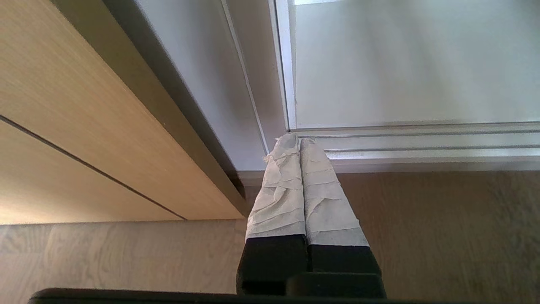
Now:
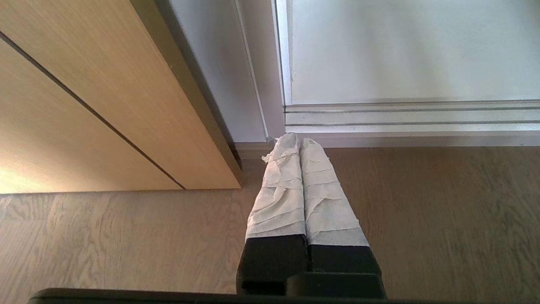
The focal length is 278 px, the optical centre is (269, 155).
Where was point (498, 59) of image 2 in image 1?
[513, 77]
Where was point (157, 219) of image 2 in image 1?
[158, 252]
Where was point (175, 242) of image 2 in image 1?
[176, 277]
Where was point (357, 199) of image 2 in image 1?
[367, 229]
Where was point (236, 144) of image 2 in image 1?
[239, 173]
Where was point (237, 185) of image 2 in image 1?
[239, 216]
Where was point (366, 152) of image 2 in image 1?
[375, 178]
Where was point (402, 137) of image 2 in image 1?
[413, 162]
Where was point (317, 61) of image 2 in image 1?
[322, 81]
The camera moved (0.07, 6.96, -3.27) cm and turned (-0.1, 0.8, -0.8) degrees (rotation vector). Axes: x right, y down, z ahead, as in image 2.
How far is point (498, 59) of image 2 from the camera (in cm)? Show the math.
Match in image 1: (513, 77)
Lens distortion: small
With the camera's turn undone = (513, 77) rotated by (0.1, -0.8, 0.8) degrees = (507, 81)
Disparity in y = 81 − 59 = 22 px
Pixels from centre = 81 − 155 = -74 px
Depth = (focal length × move down − pixels from centre × move ahead) ÷ disparity = (278 × 6.96 − (-74) × (-3.27)) ÷ 22 = (1934.88 − 241.98) ÷ 22 = 1692.9 ÷ 22 = 77.0 cm
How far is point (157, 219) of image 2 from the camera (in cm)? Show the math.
Match in image 1: (158, 252)
Lens distortion: small
With the camera's turn undone = (158, 252) rotated by (0.1, -0.8, 0.8) degrees = (152, 250)
Disparity in y = 250 − 219 = 31 px
Pixels from centre = 250 − 155 = 95 px
Depth = (focal length × move down − pixels from centre × move ahead) ÷ disparity = (278 × 6.96 − 95 × (-3.27)) ÷ 31 = (1934.88 − (-310.65)) ÷ 31 = 2245.53 ÷ 31 = 72.4 cm
